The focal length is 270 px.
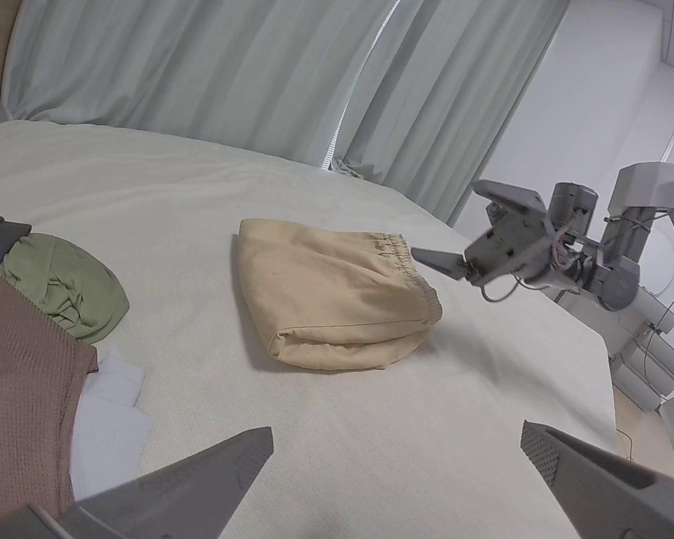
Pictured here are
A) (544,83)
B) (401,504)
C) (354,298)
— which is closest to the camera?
(401,504)

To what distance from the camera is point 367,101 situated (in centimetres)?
123.8

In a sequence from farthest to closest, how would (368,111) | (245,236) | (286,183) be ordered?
1. (368,111)
2. (286,183)
3. (245,236)

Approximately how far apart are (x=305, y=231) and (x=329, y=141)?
1.07m

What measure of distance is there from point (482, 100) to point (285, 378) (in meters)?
2.10

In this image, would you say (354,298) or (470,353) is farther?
(470,353)

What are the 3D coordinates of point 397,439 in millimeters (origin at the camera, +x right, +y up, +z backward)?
(47, -145, -198)

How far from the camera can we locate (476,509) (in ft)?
0.47

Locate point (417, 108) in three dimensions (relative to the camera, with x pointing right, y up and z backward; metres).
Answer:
(0.428, 0.948, -1.391)

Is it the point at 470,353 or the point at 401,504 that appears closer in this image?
the point at 401,504

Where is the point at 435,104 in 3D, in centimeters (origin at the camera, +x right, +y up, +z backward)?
(55.4, 102.5, -143.3)

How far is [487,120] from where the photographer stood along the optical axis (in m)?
1.67

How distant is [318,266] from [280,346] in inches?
4.95

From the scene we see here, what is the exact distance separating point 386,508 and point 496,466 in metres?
0.13

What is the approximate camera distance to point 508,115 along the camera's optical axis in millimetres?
1728

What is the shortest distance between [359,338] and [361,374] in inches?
1.47

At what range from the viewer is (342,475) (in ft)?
0.52

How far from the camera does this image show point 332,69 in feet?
3.51

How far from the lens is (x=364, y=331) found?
0.864 feet

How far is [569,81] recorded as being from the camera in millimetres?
1375

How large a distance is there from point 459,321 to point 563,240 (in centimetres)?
22.4

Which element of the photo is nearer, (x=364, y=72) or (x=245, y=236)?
(x=245, y=236)

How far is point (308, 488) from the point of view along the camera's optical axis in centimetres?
14.5
